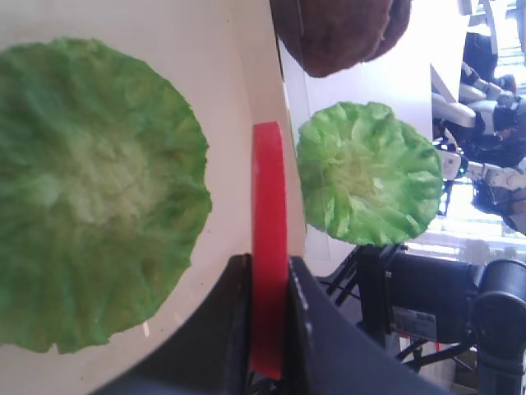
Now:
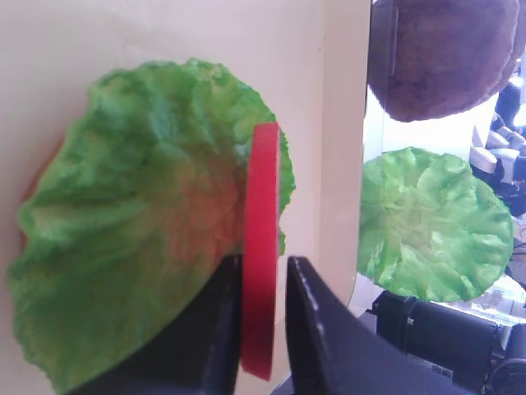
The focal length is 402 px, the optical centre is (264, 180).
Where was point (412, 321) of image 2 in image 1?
[390, 274]
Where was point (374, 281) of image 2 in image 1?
[332, 235]
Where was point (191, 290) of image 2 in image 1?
[113, 250]
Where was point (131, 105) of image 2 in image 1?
[7, 85]
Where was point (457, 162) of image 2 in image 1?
[381, 109]
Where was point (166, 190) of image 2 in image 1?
[63, 160]
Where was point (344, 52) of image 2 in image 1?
[251, 21]
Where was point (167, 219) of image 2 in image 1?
[70, 186]
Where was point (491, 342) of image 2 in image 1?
[464, 281]
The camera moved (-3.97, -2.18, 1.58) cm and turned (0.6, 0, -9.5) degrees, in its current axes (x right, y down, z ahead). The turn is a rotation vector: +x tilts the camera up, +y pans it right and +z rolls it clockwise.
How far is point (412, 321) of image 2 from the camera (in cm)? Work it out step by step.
Same point in image 1: (390, 274)
Lens distortion: small
Without the rotation = (390, 274) rotated by (-0.6, 0, 9.5) degrees = (373, 298)
Disparity in x = 373 - 412 = -39 px
Pixels from centre = 373 - 264 = 109 px
Depth = (focal length * move right - pixels from centre * move ahead) / disparity = (402 * (-3.97) - 109 * 1.58) / (-39) = (-1595.94 - 172.22) / (-39) = -1768.16 / (-39) = 45.3 cm
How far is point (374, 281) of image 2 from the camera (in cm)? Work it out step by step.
Same point in image 1: (332, 235)
Lens distortion: small
Without the rotation = (332, 235) rotated by (-0.6, 0, 9.5) degrees = (322, 250)
Disparity in x = 322 - 374 = -52 px
Pixels from centre = 322 - 264 = 58 px
Depth = (focal length * move right - pixels from centre * move ahead) / disparity = (402 * (-3.97) - 58 * 1.58) / (-52) = (-1595.94 - 91.64) / (-52) = -1687.58 / (-52) = 32.5 cm
